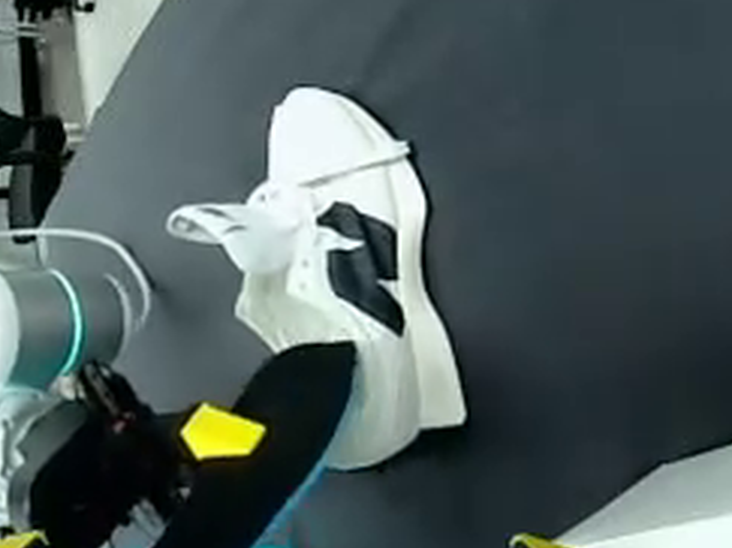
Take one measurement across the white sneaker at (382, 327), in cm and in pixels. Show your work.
Real size ≈ 24.0 cm
Endpoints: (268, 159), (449, 426)
Size in the image = √((449 - 268)² + (426 - 159)²) = 323 px
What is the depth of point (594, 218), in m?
0.34
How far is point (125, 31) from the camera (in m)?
2.76
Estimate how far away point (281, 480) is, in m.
0.29
